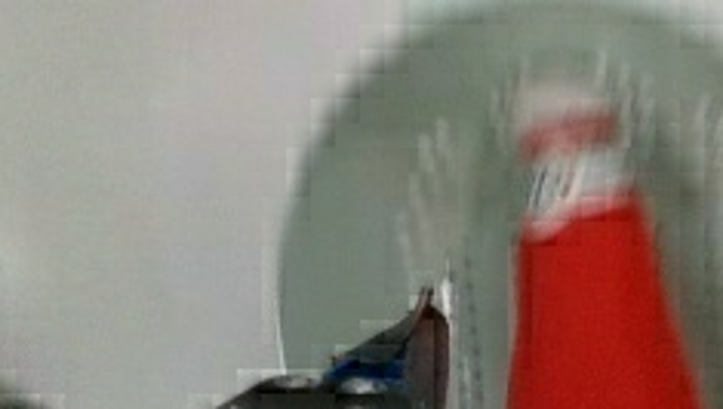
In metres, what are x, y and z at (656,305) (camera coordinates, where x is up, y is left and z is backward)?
(-0.035, -0.101, -0.319)

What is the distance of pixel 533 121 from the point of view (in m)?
0.332

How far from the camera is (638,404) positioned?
1.035ft

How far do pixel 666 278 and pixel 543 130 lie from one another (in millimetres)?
68

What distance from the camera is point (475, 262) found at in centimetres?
33.9

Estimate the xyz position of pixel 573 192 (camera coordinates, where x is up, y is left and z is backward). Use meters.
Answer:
(0.004, -0.073, -0.323)

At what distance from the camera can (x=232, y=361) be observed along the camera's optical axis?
388 millimetres

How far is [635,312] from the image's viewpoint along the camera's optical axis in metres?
0.318

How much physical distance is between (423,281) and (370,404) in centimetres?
21.7

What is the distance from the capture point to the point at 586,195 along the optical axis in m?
0.322

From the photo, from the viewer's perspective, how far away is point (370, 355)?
13.5 centimetres

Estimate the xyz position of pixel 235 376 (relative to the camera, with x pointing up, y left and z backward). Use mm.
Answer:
(-68, 49, -388)

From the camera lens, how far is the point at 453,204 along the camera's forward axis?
1.108 feet

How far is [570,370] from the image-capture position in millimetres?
319
